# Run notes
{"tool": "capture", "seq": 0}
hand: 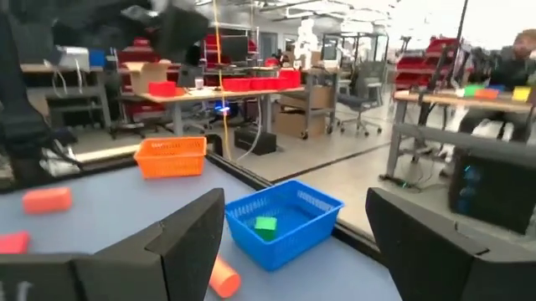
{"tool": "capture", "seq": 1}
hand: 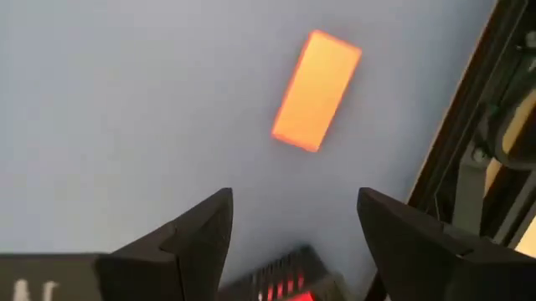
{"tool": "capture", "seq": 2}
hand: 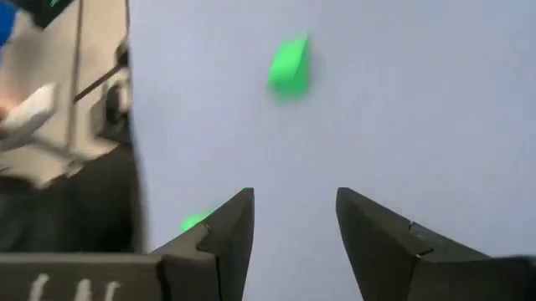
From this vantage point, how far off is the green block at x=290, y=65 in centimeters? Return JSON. {"answer_cm": 24.6}
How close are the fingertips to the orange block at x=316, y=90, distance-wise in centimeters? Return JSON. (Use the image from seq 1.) {"answer_cm": 7.0}
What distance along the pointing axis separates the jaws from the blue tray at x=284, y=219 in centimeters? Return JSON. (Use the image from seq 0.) {"answer_cm": 28.4}
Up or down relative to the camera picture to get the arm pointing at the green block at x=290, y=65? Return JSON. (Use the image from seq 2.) {"answer": "up"}
